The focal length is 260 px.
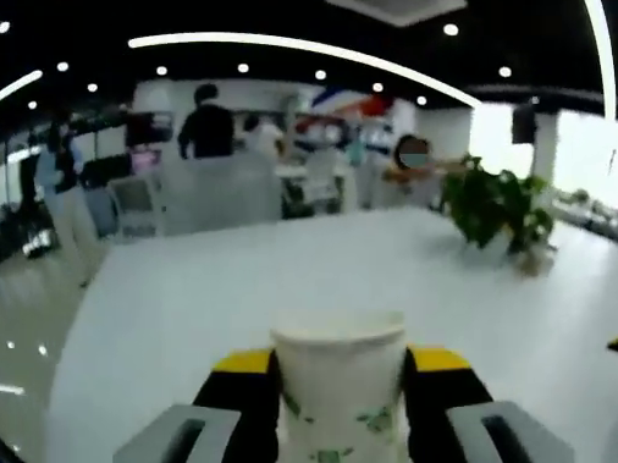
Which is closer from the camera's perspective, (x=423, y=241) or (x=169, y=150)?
(x=423, y=241)

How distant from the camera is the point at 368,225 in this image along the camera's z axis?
988 millimetres

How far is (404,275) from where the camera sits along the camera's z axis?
1.937 ft

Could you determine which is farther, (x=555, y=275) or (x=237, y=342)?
(x=555, y=275)

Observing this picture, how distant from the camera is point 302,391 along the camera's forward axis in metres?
0.084

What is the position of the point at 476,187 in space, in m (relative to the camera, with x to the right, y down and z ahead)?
(0.434, -0.119, 0.571)

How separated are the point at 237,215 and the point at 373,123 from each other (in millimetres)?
5495

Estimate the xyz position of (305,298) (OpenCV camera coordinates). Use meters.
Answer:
(-0.007, 0.132, 0.502)

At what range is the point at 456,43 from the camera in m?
2.702

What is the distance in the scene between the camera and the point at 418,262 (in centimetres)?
66.0

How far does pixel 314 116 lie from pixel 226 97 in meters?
1.873

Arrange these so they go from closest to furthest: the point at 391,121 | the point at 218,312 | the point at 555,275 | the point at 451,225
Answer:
the point at 218,312 → the point at 555,275 → the point at 451,225 → the point at 391,121

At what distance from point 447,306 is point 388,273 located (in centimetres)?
17.7

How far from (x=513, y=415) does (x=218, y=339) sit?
1.353ft

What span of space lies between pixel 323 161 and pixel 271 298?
2568mm

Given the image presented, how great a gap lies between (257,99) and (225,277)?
4871mm

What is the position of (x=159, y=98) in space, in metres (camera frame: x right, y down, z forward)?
(-2.793, -2.417, 3.735)

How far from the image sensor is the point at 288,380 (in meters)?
0.089

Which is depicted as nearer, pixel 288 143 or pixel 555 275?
pixel 555 275

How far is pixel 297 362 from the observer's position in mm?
85

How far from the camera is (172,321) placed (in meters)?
0.407

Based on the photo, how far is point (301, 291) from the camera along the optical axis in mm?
529

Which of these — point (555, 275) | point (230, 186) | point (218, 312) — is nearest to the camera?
point (218, 312)
